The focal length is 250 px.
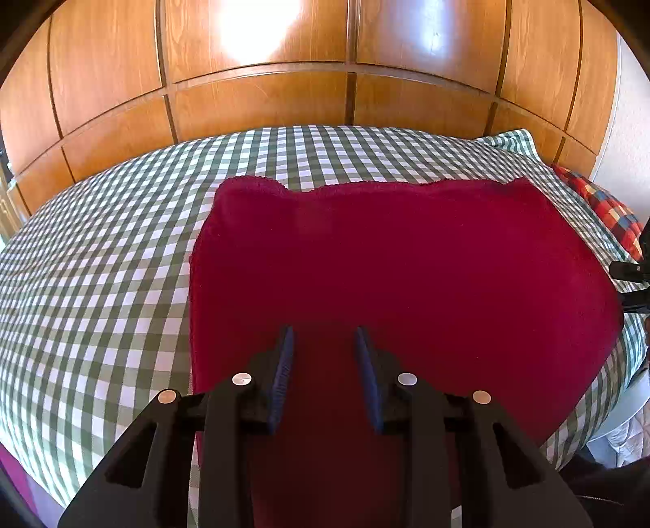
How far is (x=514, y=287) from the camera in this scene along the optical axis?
0.17m

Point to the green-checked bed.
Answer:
(102, 260)

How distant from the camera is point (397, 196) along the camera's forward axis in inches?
8.53

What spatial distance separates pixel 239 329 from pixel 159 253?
0.482 ft

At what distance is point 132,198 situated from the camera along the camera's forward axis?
0.27 meters

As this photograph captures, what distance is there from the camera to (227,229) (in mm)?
173

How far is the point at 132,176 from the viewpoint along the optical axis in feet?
1.04

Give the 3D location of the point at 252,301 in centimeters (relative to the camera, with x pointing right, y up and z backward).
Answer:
(-4.3, -1.7, -14.4)

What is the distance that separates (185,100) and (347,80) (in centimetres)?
34.8

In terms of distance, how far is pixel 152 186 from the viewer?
11.42 inches

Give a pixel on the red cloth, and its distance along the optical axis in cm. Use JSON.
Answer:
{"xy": [398, 268], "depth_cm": 17.1}

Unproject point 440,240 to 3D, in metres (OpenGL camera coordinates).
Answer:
(0.098, 0.027, -0.191)

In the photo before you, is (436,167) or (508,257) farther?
(436,167)

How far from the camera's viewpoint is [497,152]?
1.412 feet

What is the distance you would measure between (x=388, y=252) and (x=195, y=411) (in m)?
0.16

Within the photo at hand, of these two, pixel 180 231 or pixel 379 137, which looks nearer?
pixel 180 231

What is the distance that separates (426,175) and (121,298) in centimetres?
38.5

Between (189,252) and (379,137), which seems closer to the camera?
(189,252)

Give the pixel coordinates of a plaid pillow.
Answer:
(609, 215)

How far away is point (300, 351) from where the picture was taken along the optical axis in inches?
5.09
